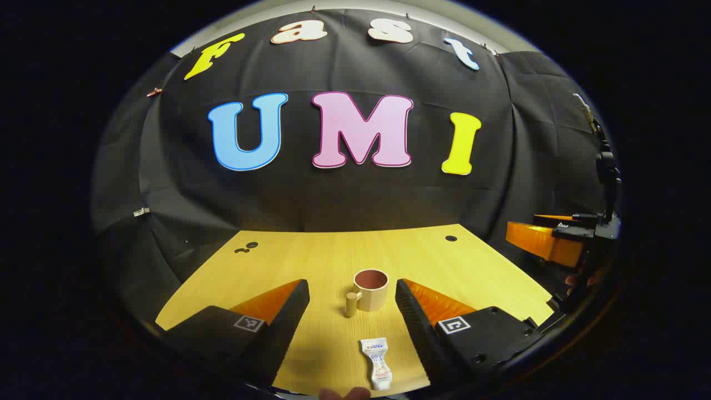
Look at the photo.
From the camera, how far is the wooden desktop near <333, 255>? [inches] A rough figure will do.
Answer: I'd say 23 inches.
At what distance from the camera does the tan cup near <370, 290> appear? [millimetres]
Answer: Close to 319 millimetres.
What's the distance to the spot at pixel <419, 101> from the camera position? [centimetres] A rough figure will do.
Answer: It's 55 centimetres away.
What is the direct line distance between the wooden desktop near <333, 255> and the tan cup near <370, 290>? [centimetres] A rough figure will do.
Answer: Estimated: 29 centimetres.
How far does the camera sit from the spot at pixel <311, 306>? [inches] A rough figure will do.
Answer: The depth is 14 inches.
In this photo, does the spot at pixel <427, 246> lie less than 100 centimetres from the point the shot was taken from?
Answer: yes
